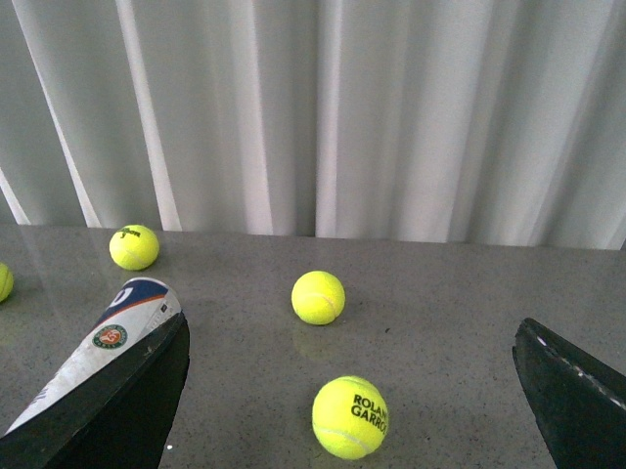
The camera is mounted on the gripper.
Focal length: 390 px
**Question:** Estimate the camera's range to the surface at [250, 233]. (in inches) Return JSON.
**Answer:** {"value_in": 28.9}

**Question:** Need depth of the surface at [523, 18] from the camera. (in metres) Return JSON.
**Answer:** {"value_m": 0.534}

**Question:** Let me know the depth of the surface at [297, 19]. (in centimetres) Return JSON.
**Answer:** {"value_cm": 54.5}

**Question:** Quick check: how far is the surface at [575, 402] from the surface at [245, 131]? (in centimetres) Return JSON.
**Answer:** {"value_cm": 59.6}

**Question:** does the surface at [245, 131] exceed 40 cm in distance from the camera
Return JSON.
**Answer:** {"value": true}

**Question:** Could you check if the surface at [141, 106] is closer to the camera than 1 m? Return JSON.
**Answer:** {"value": true}

